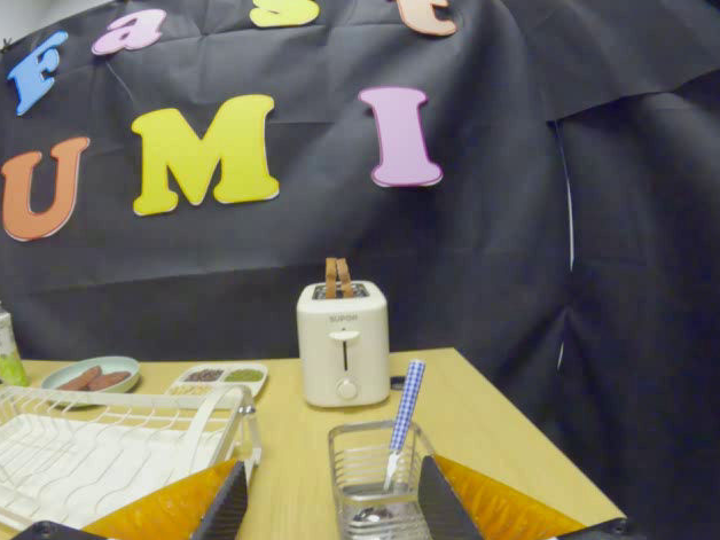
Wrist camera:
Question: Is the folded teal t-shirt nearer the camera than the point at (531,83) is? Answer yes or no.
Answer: I don't see a folded teal t-shirt.

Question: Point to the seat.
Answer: I can't see the seat here.

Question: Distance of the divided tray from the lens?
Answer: It's roughly 615 mm from the lens.

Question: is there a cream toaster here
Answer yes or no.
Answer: yes

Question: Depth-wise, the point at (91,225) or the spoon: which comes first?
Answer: Going with the spoon.

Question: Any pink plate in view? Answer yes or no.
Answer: no

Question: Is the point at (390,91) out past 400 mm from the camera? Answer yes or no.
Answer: yes

